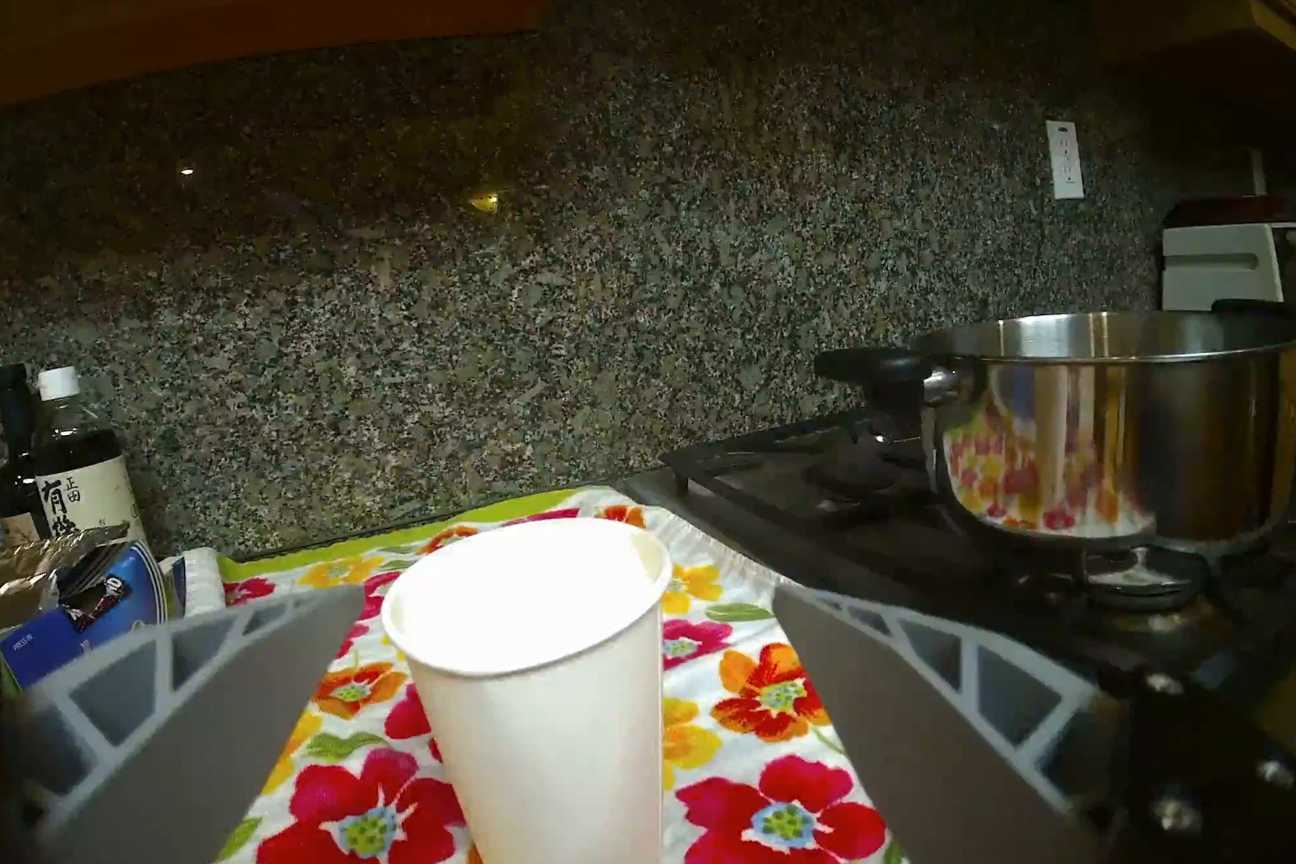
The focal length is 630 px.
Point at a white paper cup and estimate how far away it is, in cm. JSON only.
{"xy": [523, 629], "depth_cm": 21.0}
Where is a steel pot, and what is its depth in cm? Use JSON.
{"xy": [1077, 432], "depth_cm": 23.5}
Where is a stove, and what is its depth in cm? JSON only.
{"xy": [823, 499], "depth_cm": 45.5}
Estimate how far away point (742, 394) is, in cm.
70.0
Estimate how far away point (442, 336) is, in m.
0.603
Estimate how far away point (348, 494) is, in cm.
60.1
